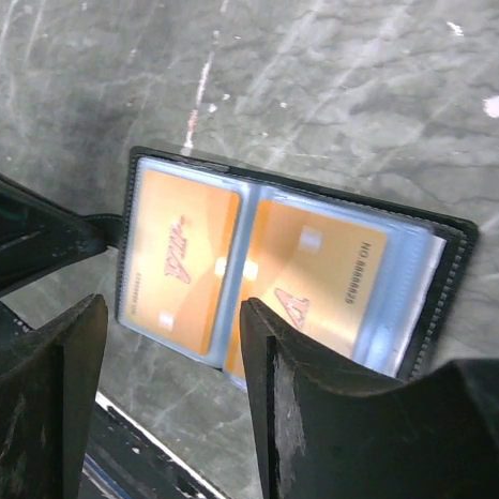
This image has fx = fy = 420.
**Question:** Tell me whether the card holder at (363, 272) is left or right of the end effector.
(1) right
(2) left
**Answer:** 1

**Question:** Along the approach axis only, how far from the fingertips to the gold-orange credit card at (184, 224)?
(1) 0.11 metres
(2) 0.21 metres
(3) 0.39 metres
(4) 0.06 metres
**Answer:** 4

